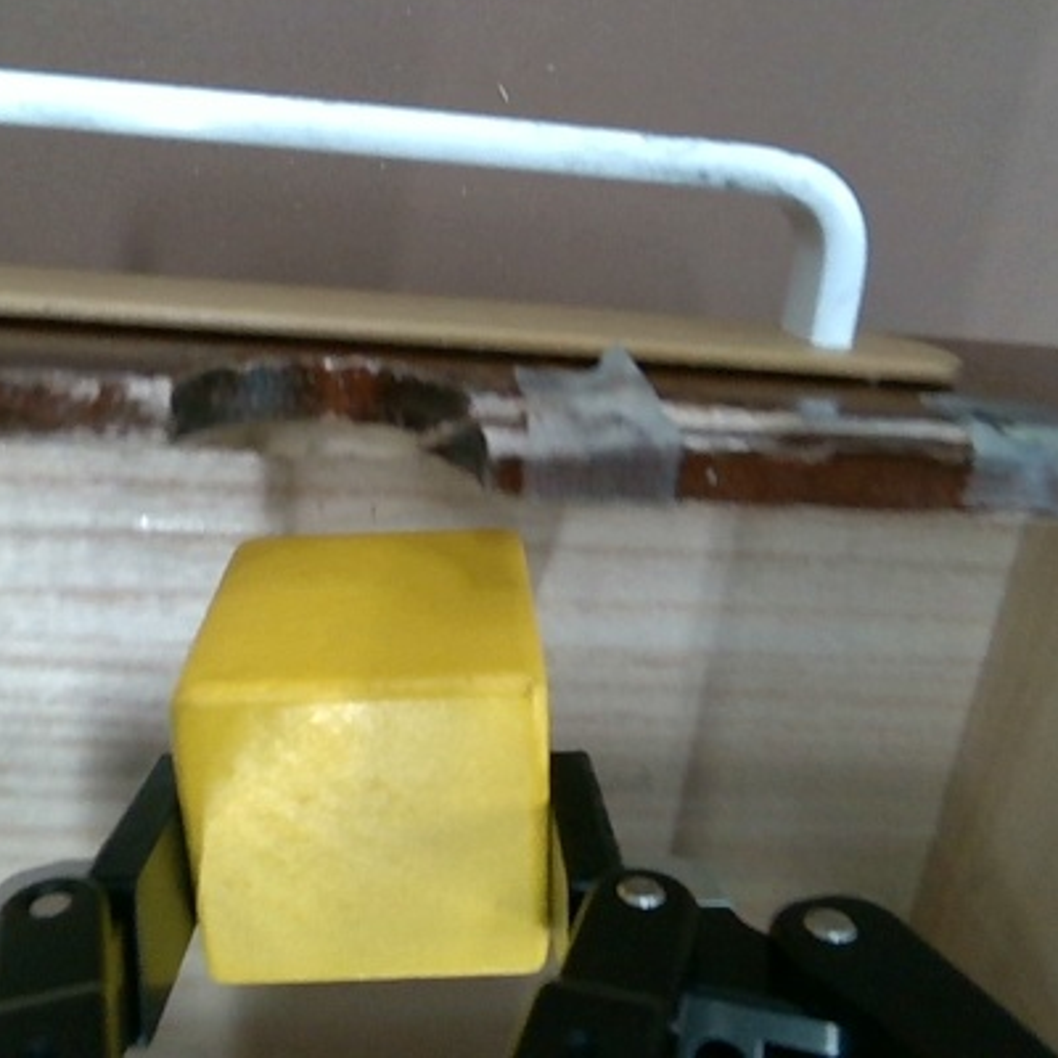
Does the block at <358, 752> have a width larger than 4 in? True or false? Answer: false
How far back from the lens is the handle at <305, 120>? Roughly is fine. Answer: About 15 cm from the camera.
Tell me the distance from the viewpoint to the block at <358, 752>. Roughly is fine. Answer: It's about 13 cm away.
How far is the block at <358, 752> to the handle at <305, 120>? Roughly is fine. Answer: Approximately 9 cm.
